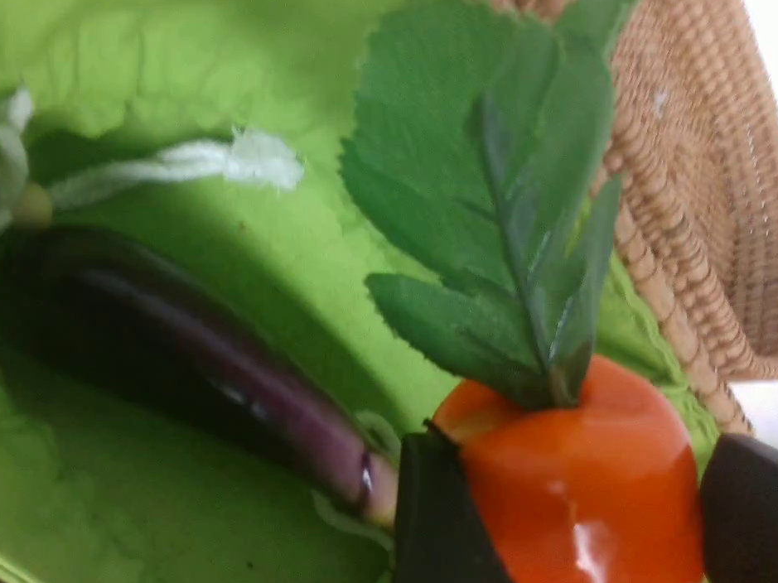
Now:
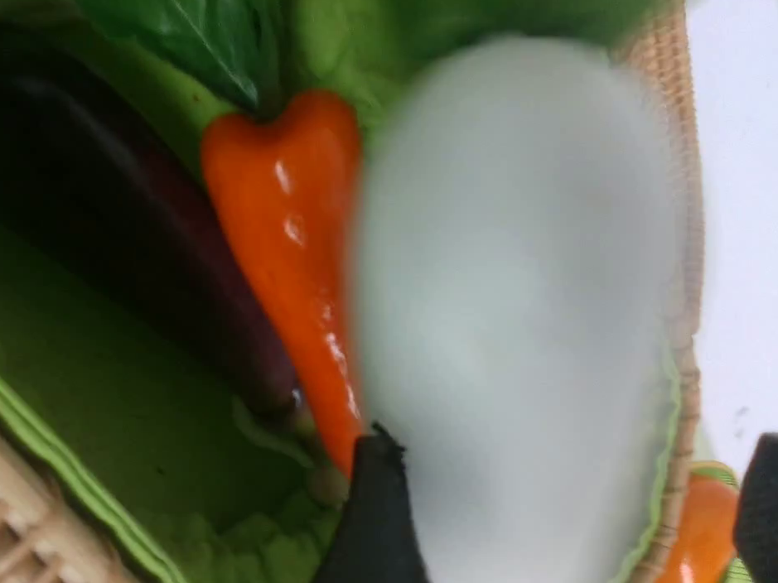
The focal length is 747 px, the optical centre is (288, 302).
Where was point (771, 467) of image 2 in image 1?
on the gripper
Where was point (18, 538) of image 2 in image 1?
out of view
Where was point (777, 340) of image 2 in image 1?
out of view
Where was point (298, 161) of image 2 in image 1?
moved
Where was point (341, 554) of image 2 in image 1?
on the gripper
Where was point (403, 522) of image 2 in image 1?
on the gripper
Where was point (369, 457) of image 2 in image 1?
on the gripper
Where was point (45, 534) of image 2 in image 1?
out of view
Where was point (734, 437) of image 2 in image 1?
out of view
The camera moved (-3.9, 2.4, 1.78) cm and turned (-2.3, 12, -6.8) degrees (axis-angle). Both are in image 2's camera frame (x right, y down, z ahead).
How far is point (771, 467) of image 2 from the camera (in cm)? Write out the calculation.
Same point in image 1: it moves with the camera, so can't triangulate
Depth ≈ 11.2 cm
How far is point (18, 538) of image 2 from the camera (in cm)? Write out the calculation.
Same point in image 1: out of view, so can't triangulate
Depth ≈ 10.9 cm
